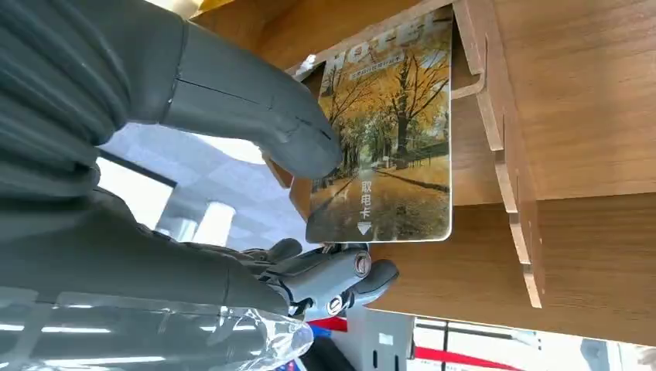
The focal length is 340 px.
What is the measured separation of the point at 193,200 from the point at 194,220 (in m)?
0.57

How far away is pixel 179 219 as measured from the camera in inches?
138.08

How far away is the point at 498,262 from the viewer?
191mm

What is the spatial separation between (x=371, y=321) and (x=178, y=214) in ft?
9.72

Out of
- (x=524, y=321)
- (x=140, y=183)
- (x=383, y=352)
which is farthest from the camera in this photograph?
(x=140, y=183)

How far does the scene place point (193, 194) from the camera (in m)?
2.85

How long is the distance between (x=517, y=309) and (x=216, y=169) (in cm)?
228.9

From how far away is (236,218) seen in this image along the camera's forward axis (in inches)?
126.49

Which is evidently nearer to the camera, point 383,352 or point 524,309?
point 524,309

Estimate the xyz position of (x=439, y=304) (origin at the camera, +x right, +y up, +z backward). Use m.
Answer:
(0.067, -0.071, -0.203)

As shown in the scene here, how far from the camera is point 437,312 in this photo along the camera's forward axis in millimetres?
201

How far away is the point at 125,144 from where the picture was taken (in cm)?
223.8

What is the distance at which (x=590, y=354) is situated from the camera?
259.9 cm

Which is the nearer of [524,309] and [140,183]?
[524,309]

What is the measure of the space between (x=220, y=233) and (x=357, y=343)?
2145mm

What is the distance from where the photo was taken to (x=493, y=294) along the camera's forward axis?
186mm

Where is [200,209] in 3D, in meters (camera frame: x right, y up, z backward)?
(-1.215, -0.206, -3.174)
